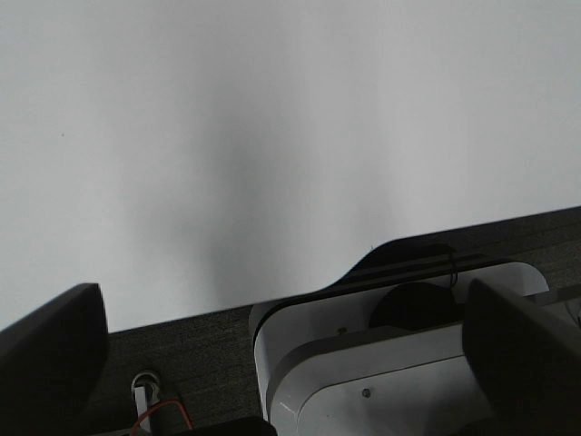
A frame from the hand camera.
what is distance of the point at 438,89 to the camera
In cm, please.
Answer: 29 cm
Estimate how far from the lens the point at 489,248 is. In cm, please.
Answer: 126 cm
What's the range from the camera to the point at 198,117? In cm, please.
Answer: 27 cm
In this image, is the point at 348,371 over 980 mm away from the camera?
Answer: no
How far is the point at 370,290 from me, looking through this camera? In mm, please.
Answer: 769 mm
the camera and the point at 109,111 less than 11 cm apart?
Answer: no
